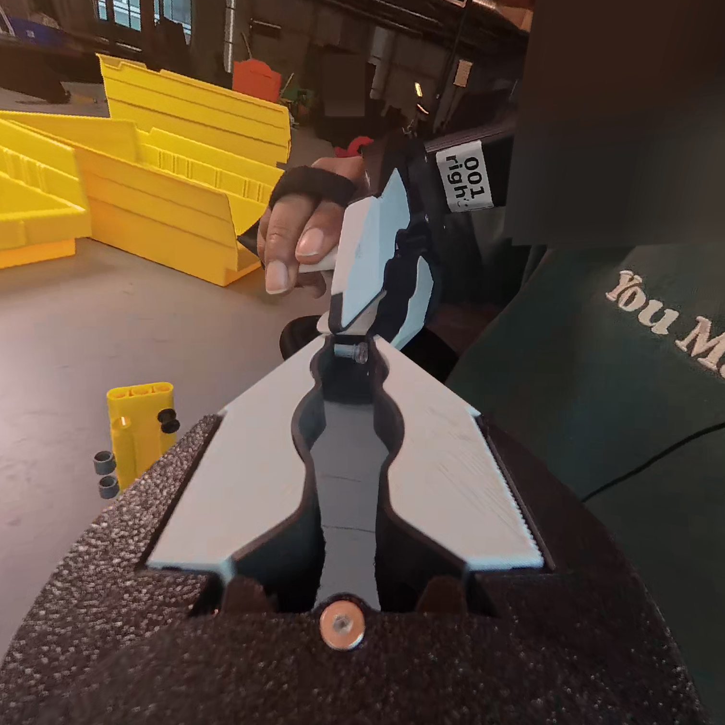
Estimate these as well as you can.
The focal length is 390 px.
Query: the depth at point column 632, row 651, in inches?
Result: 2.1 in or so.
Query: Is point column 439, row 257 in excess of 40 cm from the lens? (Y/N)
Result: N
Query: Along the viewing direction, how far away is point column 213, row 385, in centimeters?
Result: It's 29.9 cm away.
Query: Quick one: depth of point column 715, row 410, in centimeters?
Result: I'd estimate 14.7 cm.
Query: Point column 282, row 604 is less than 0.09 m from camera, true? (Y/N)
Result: N
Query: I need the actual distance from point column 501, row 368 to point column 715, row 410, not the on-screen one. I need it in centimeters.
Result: ~12.8 cm
